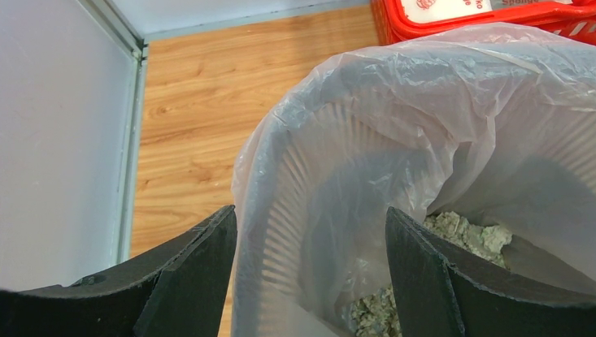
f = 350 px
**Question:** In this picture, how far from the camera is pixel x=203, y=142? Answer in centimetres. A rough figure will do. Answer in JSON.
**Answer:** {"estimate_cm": 54}

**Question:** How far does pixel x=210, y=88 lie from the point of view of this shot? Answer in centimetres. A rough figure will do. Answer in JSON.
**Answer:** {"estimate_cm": 58}

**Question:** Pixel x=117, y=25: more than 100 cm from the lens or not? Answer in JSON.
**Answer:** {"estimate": false}

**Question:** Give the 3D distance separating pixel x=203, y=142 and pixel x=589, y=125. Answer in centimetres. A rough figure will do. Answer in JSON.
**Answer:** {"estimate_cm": 46}

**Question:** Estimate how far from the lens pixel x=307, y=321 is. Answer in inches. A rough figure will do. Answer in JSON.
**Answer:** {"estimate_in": 8}

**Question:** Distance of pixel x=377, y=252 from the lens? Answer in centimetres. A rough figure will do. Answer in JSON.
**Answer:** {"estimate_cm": 33}

